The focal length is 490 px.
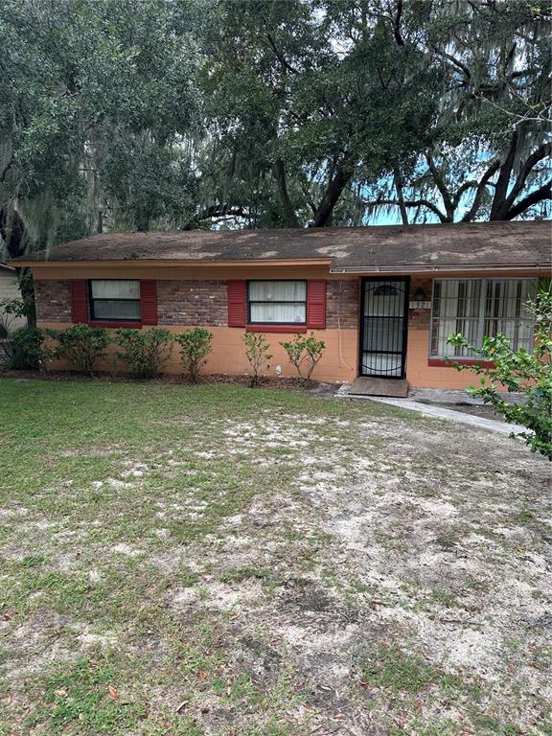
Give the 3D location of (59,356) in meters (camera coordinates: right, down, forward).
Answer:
(-4.54, -0.23, 10.33)

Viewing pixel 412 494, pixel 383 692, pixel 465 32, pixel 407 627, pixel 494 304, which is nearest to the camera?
pixel 383 692

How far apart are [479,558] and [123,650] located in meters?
2.29

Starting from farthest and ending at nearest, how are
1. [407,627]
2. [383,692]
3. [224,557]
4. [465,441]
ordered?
[465,441] > [224,557] > [407,627] > [383,692]

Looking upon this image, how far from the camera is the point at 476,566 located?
3.18 metres

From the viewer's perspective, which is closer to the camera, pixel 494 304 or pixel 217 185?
pixel 494 304

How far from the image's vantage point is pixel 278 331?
988 centimetres

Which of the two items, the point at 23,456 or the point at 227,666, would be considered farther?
the point at 23,456

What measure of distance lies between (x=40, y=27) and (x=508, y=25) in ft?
32.3

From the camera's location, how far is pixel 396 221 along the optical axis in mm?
16688

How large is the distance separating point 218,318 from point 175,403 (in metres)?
3.01

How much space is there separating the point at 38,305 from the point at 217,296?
14.0 ft

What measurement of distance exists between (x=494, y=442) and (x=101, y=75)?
23.2ft

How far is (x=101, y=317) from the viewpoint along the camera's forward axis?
35.9 feet

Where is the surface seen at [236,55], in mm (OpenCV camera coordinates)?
(-1103, -8679, 13625)

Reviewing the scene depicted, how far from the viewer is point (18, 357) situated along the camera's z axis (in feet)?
35.9

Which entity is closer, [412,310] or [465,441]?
[465,441]

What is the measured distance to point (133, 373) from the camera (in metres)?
10.4

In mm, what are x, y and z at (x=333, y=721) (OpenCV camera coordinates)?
(232, 1437, 1999)

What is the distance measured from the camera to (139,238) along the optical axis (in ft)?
39.8

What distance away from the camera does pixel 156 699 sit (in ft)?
6.84

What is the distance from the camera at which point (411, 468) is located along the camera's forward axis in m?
4.98

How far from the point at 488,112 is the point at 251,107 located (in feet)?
19.0
